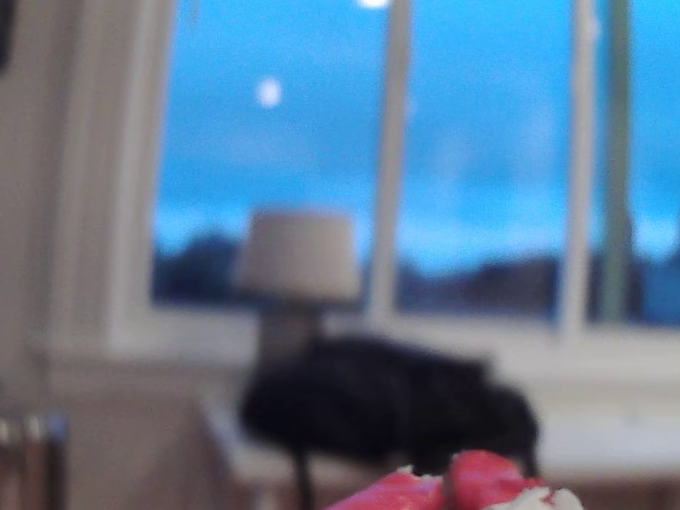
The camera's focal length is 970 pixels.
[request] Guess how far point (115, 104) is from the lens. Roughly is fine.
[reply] 1.5 m
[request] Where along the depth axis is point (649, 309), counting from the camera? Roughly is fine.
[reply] 1.8 m
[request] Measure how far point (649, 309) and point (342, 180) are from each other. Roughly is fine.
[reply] 0.7 m
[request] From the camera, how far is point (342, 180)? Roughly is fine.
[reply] 1.7 m
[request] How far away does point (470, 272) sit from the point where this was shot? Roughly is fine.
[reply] 1.7 m
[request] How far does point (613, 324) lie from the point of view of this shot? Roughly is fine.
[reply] 1.8 m
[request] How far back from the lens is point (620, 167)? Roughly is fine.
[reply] 1.8 m
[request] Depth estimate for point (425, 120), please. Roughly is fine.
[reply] 1.7 m
